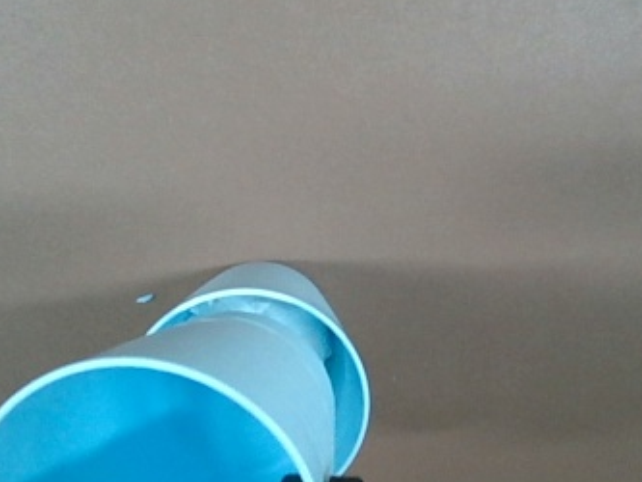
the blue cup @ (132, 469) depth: 20.0cm
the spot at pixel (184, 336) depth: 17.6cm
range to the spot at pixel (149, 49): 29.1cm
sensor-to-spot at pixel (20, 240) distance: 30.5cm
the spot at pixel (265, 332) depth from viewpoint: 20.0cm
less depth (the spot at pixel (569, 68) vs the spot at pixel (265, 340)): the spot at pixel (265, 340)
